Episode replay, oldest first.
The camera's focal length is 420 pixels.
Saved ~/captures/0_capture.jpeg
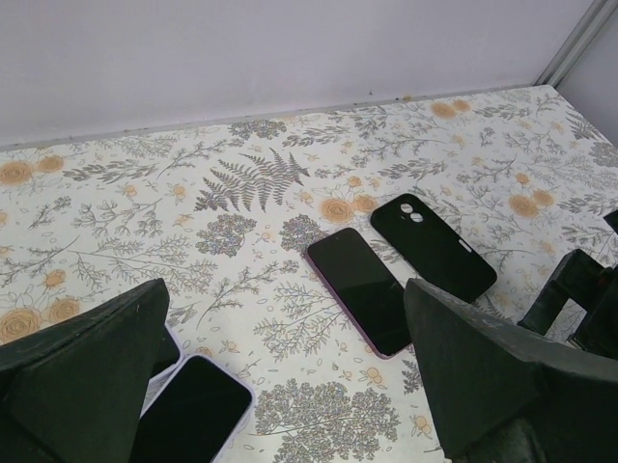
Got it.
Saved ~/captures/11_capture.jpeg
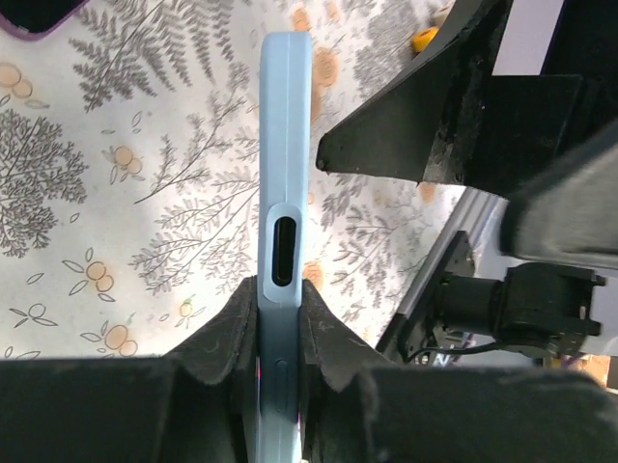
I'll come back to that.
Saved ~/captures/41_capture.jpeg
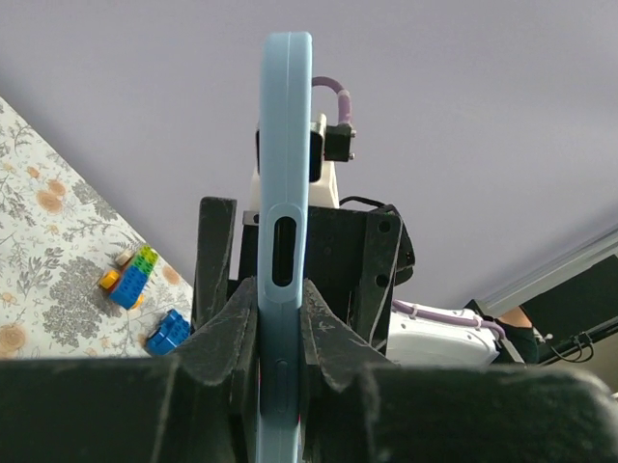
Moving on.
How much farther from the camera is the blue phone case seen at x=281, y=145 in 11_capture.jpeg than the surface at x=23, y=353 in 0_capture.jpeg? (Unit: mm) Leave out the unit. 21
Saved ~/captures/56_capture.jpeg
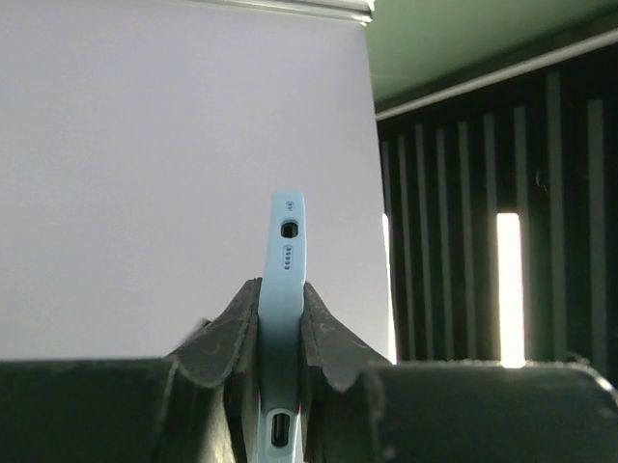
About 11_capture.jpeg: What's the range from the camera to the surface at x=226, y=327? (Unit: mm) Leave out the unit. 95
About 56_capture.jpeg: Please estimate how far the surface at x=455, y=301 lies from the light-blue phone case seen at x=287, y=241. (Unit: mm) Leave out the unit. 2375
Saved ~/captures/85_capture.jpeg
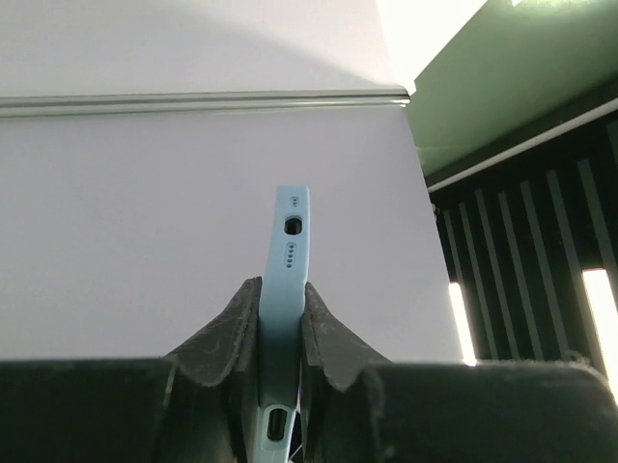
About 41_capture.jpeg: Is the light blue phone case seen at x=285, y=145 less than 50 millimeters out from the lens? No.
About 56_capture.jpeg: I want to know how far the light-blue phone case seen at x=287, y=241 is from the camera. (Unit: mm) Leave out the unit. 133
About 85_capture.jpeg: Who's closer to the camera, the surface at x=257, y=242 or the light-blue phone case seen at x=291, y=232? light-blue phone case seen at x=291, y=232
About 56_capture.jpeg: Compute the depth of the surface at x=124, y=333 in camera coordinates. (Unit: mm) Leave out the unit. 704
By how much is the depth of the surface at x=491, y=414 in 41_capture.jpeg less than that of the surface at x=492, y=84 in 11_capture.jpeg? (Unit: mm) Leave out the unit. 152
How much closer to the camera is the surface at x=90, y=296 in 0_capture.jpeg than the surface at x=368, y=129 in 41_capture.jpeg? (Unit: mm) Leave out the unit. 300
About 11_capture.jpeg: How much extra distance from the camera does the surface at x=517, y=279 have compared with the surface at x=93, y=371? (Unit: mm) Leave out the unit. 390
